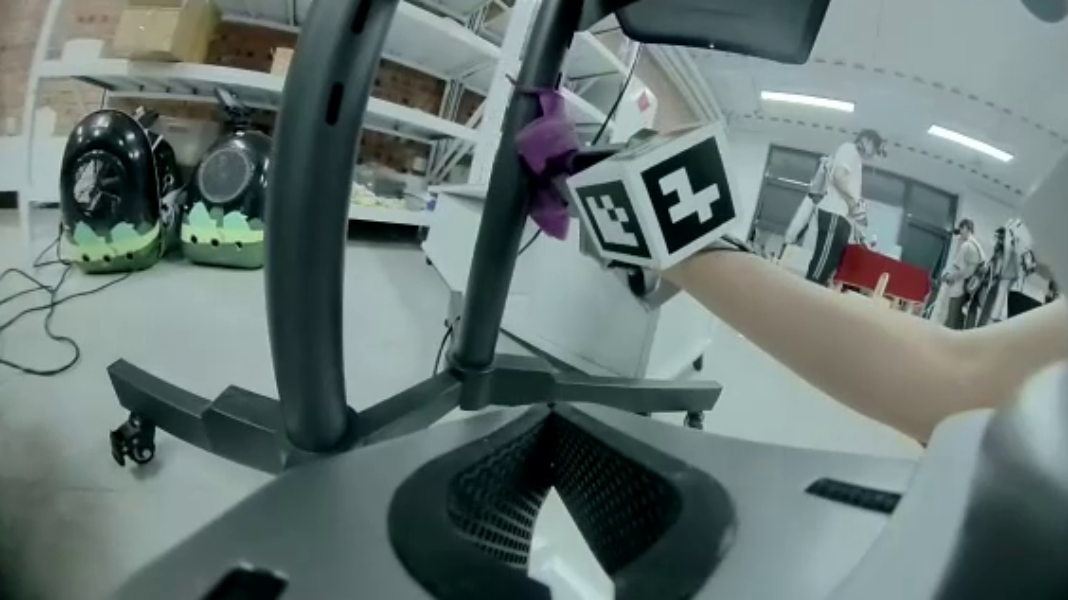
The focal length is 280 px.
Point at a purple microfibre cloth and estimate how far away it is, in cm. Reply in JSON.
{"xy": [546, 144], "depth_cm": 25.7}
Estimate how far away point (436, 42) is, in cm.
108.7
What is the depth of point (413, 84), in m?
1.469
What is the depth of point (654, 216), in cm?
14.1
